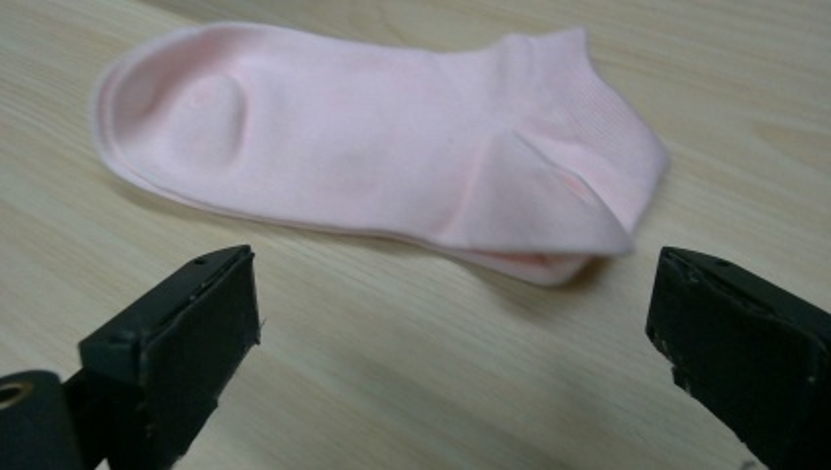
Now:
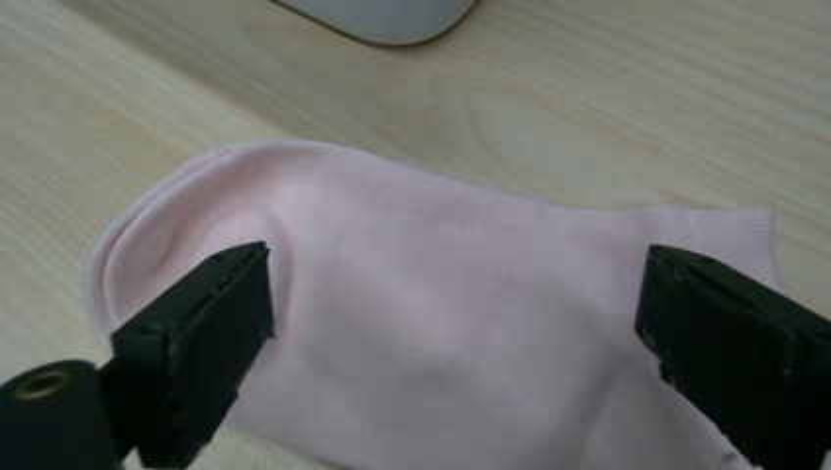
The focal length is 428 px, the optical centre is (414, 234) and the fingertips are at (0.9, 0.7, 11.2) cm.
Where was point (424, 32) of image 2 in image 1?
out of view
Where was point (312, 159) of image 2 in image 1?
[256, 37]
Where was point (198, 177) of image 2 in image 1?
[173, 43]
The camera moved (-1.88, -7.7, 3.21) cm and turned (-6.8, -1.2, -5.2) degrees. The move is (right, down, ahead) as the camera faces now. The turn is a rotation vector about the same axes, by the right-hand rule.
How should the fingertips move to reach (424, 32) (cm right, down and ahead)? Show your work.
In image 1: out of view, so can't triangulate
Depth by eye ≈ 14.0 cm
Right of the camera = (x - centre x) × depth / focal length = (424 - 414) × 14.0 / 428 = 0.3 cm
Down from the camera = (y - centre y) × depth / focal length = (32 - 234) × 14.0 / 428 = -6.6 cm
From the fingertips = (right, down, depth) - fingertips = (0.3, -6.6, 14.0) - (0.9, 0.7, 11.2) = (-0.6, -7.3, 2.8) cm
Between the fingers? no
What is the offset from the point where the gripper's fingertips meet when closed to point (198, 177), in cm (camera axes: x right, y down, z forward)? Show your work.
In image 1: (173, 43)
Lens distortion: small
Corrected for the turn = (173, 43) rotated by (6.8, 1.2, 5.2) degrees = (191, -41)
Shift in y = -41 - 177 = -218 px
Pixels from centre = -41 - 234 = -275 px
Depth = (focal length × move down - pixels from centre × move ahead) / shift = (428 × (-7.7) - (-275) × 3.21) / (-218) = (-3295.6 - (-882.75)) / (-218) = -2412.85 / (-218) = 11.1 cm
Right of the camera = (x - centre x) × depth / focal length = (198 - 414) × 11.1 / 428 = -5.6 cm
Down from the camera = (y - centre y) × depth / focal length = (177 - 234) × 11.1 / 428 = -1.5 cm
From the fingertips = (right, down, depth) - fingertips = (-5.6, -1.5, 11.1) - (0.9, 0.7, 11.2) = (-6.5, -2.2, -0.1) cm
Between the fingers? no
